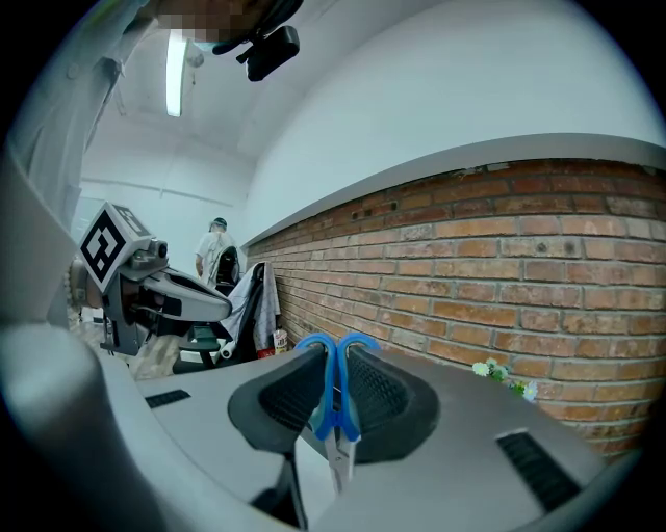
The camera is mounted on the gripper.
### Which one is farther, camera-wise: the spot at x=272, y=140 or the spot at x=319, y=191?
[1] the spot at x=272, y=140 [2] the spot at x=319, y=191
[1] the spot at x=272, y=140

### Please determine how far apart the spot at x=216, y=159 and the spot at x=421, y=283 are.
[1] 1894 mm [2] 3484 mm
[2] 3484 mm

### how far away is the spot at x=429, y=275 from the spot at x=390, y=369
[1] 456 mm [2] 988 mm
[1] 456 mm

